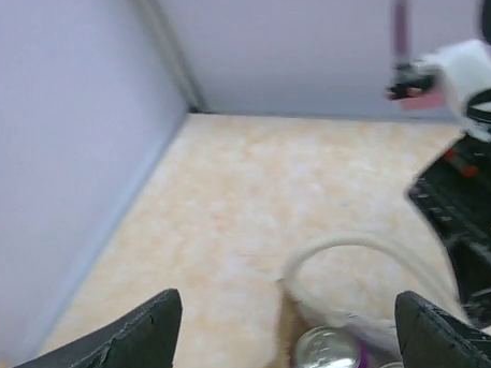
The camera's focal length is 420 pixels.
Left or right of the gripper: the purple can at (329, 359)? That's right.
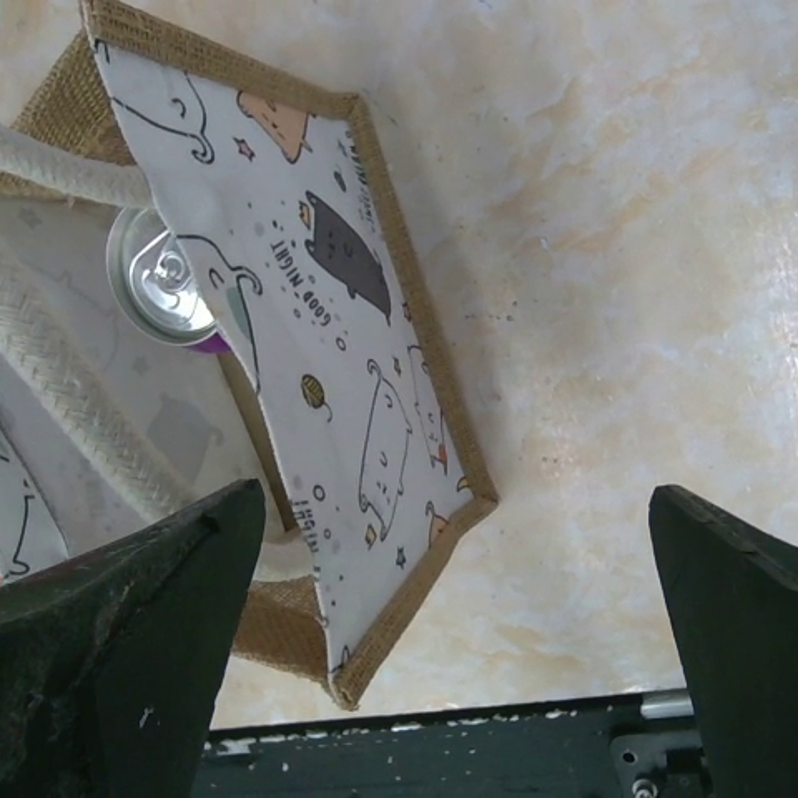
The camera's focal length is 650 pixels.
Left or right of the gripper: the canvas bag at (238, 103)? That's left.
